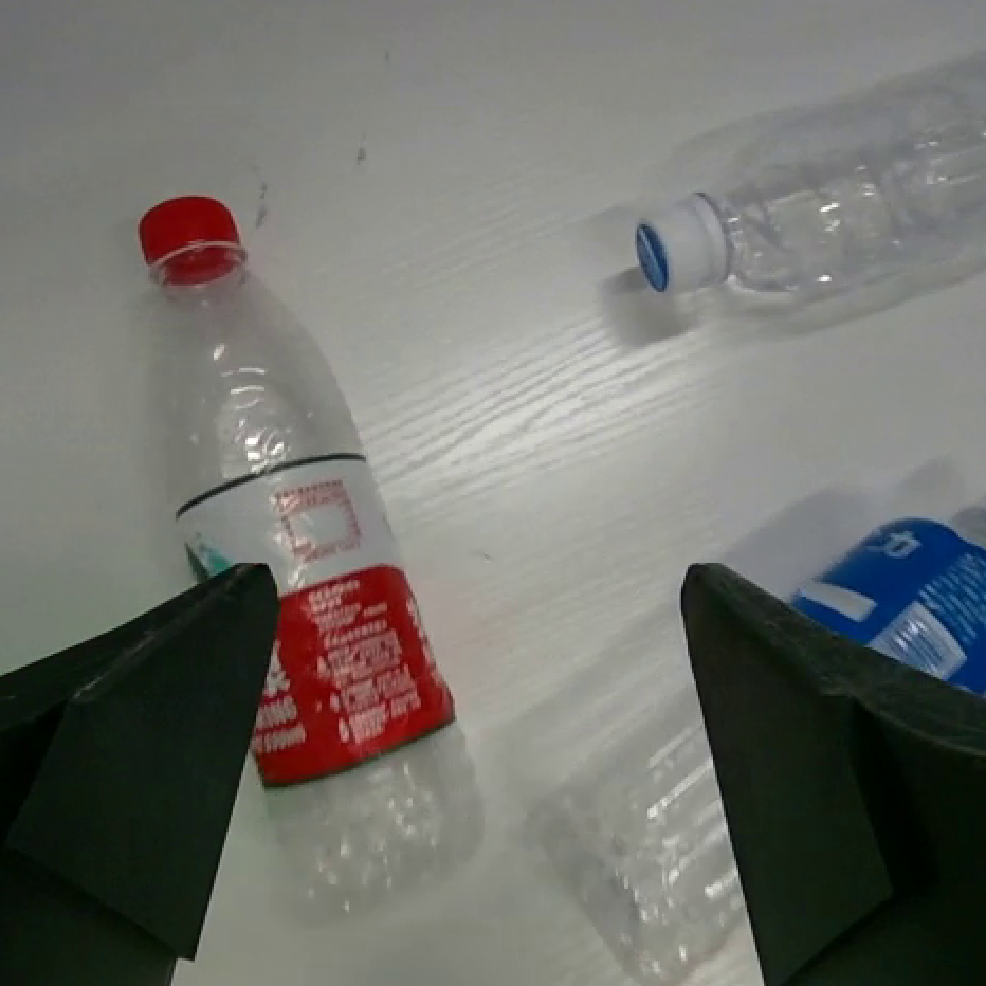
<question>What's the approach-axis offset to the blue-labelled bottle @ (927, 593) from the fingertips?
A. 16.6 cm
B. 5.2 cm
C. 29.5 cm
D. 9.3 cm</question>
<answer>B</answer>
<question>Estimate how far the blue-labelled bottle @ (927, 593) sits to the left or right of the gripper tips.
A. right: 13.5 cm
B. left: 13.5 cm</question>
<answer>A</answer>
